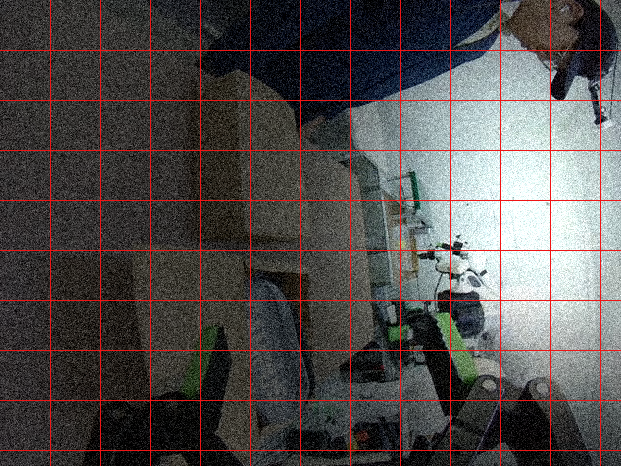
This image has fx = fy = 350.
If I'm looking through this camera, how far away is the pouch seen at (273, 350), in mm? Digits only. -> 477
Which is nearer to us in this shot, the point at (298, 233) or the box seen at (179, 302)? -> box seen at (179, 302)
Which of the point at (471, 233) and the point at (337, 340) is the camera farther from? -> point at (471, 233)
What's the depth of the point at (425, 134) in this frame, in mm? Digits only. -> 3603
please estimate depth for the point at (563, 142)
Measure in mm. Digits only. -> 3002
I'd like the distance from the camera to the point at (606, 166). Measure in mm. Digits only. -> 2361
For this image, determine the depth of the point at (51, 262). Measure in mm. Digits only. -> 281
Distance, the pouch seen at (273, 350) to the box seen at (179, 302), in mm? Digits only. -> 212
